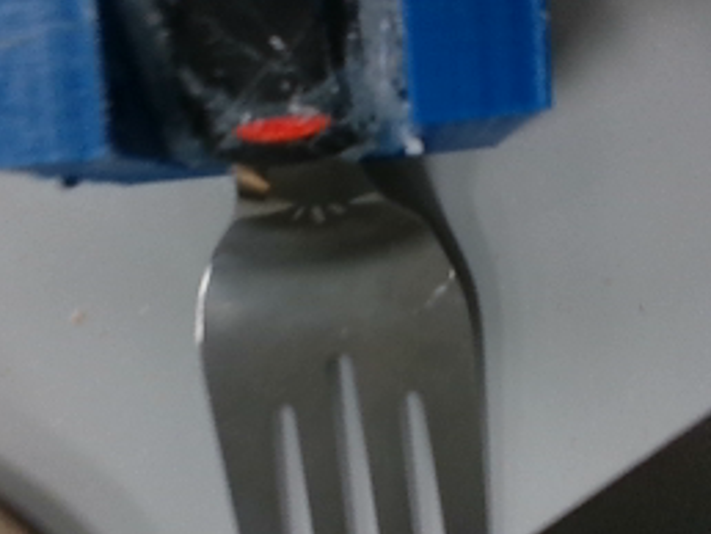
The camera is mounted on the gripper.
Input: Work out how far pixel (144, 254) is from the camera's viewpoint. Use m. No need to be exact.
Output: The depth is 0.13 m.
Input: Work out how far pixel (221, 4) is from the camera's viewpoint. Use m. No need to be exact.
Output: The depth is 0.08 m.
Input: Work out how far pixel (260, 147) is from the camera's viewpoint. Use m. No need to be exact.
Output: The depth is 0.09 m.
